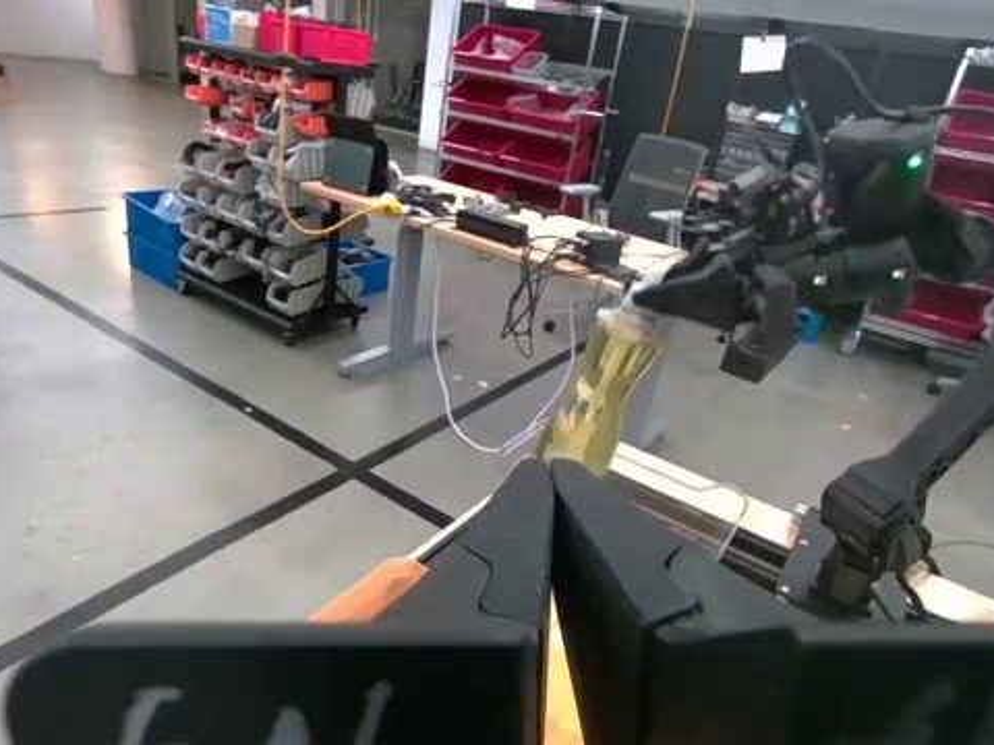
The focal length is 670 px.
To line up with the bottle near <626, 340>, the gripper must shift right.
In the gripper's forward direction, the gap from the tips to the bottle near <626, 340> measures 407mm.
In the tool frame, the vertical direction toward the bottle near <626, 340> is down.
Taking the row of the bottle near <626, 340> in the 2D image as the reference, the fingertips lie below it.
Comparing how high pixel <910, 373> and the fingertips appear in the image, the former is higher.
